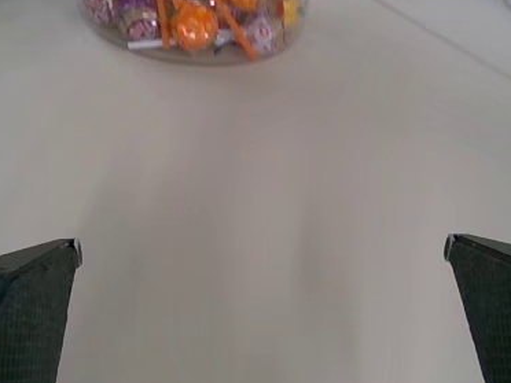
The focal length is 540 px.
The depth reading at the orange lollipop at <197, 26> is 25.8 centimeters.
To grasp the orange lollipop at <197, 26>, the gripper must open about 2.1 centimeters.
